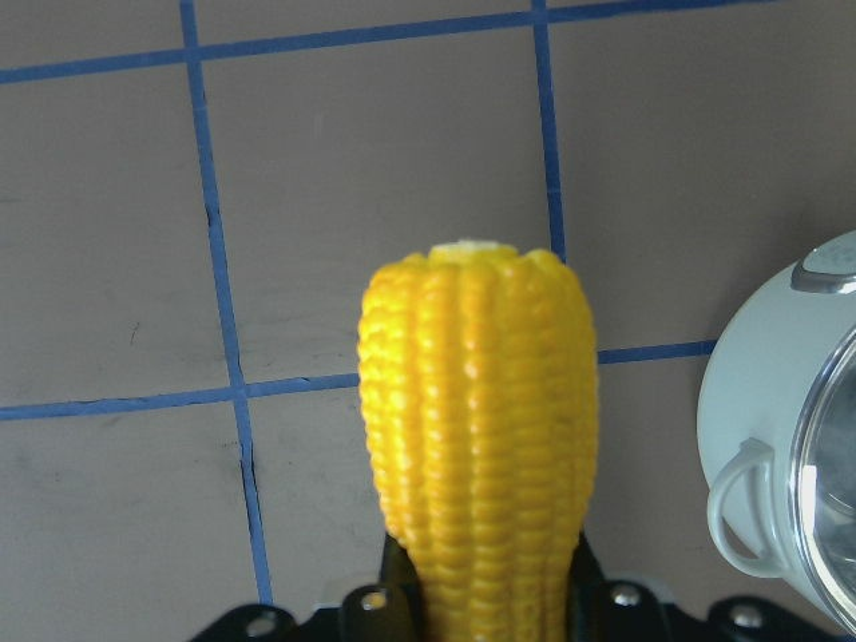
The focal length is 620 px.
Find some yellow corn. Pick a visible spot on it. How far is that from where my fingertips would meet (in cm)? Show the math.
Where the fingertips would meet: at (479, 545), depth ≈ 16.0 cm
Yellow corn: at (476, 348), depth ≈ 11.5 cm
Ahead = object depth − fingertip depth = 11.5 − 16.0 = -4.5 cm
Right of the fingertips ≈ -0.4 cm
Down from the fingertips ≈ -5.3 cm
Straight-line distance = √(ahead² + right² + down²) = √((-4.5)² + (-0.4)² + (-5.3)²) = 7.0 cm
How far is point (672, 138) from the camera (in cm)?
42.8
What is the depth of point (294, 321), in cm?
44.6
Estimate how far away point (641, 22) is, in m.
0.42
